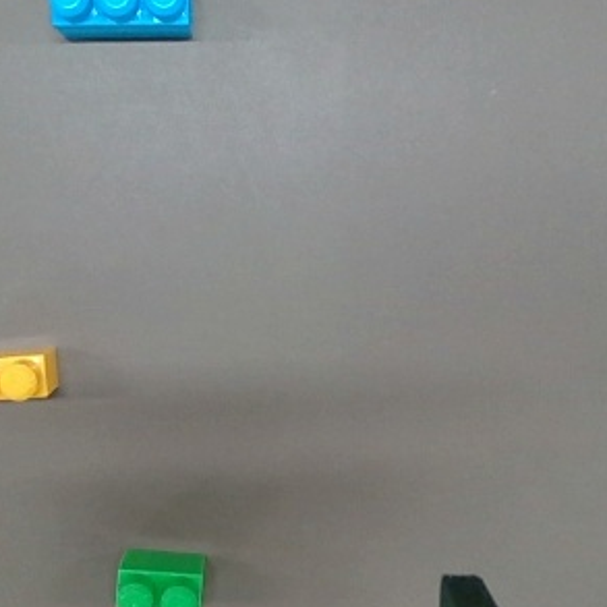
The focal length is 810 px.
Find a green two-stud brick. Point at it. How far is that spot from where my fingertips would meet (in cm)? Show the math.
Where the fingertips would meet: pixel (206, 592), depth ≈ 16.4 cm
Green two-stud brick: pixel (162, 581), depth ≈ 58.8 cm
Forward = object depth - fingertip depth = 58.8 - 16.4 = 42.4 cm
Right of the fingertips ≈ -5.9 cm
Down from the fingertips ≈ 15.2 cm
Straight-line distance = sqrt(forward^2 + right^2 + down^2) = sqrt(42.4^2 + (-5.9)^2 + 15.2^2) = 45.4 cm
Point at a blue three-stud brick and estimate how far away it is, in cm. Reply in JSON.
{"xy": [123, 5], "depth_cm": 54.2}
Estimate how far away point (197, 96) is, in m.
0.591
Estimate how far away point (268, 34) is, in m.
0.587
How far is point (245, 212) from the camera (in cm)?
60.1
